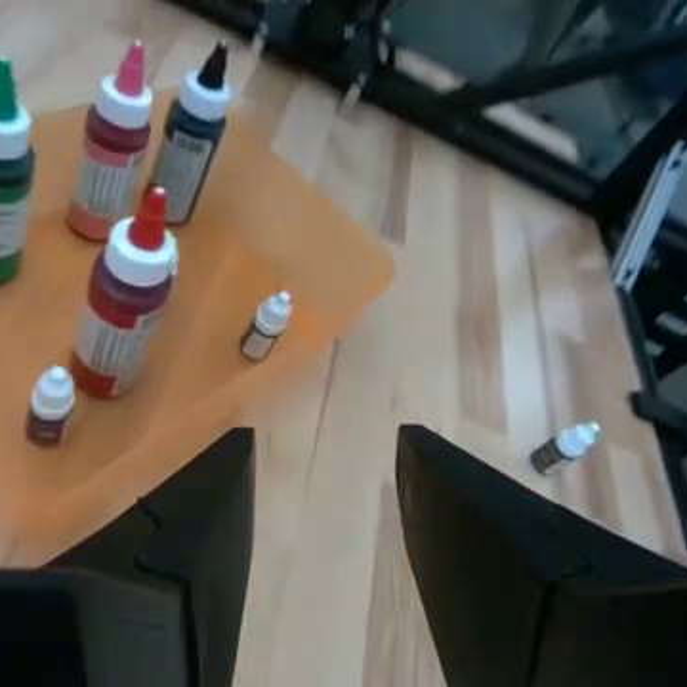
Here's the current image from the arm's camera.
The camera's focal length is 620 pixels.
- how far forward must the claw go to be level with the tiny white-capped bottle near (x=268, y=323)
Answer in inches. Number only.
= 9.3
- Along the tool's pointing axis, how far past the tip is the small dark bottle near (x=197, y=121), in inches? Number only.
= 11.3
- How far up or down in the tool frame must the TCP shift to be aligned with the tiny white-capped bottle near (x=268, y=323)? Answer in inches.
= down 2.0
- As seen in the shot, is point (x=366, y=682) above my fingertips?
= no
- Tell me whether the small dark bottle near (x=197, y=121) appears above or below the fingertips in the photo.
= above
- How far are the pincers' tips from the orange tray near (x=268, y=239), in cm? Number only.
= 33.2
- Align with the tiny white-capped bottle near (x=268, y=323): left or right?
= left
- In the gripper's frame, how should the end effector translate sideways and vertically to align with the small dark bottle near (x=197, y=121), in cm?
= left 5.7, then up 5.8
